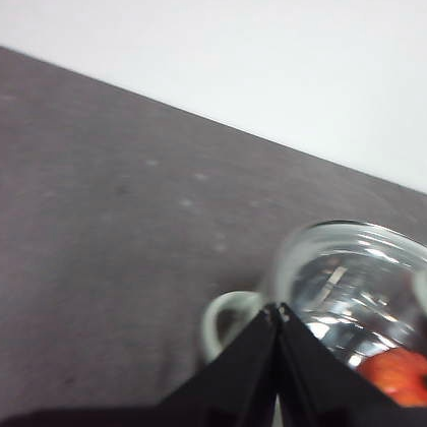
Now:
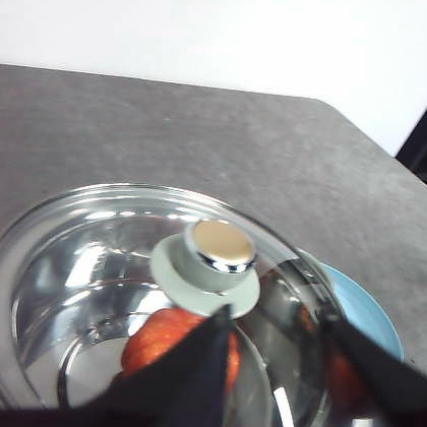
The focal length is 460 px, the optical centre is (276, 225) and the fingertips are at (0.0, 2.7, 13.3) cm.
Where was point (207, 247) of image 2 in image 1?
out of view
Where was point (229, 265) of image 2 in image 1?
out of view
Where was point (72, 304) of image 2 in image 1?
[323, 322]
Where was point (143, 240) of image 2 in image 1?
[388, 293]
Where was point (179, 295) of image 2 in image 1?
out of view
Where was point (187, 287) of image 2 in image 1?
out of view
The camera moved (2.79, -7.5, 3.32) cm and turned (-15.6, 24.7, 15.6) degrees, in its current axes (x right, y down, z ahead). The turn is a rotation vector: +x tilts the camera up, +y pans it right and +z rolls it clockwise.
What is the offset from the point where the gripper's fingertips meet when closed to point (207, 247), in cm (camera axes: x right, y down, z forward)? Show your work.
In image 1: out of view, so can't triangulate
Estimated depth ≈ 26.4 cm
Right of the camera = (x − centre x) × depth ÷ focal length = (207 − 276) × 26.4 ÷ 460 = -4.0 cm
Down from the camera = (y − centre y) × depth ÷ focal length = (247 − 225) × 26.4 ÷ 460 = 1.3 cm
Offset = (right, down, depth) − fingertips = (-4.0, 1.3, 26.4) − (0.0, 2.7, 13.3) = (-4.0, -1.4, 13.1) cm
Between the fingers? no
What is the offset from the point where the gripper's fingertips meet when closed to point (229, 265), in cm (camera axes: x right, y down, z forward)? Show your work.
In image 1: out of view, so can't triangulate
Estimated depth ≈ 26.0 cm
Right of the camera = (x − centre x) × depth ÷ focal length = (229 − 276) × 26.0 ÷ 460 = -2.7 cm
Down from the camera = (y − centre y) × depth ÷ focal length = (265 − 225) × 26.0 ÷ 460 = 2.3 cm
Offset = (right, down, depth) − fingertips = (-2.7, 2.3, 26.0) − (0.0, 2.7, 13.3) = (-2.7, -0.4, 12.7) cm
Between the fingers? no
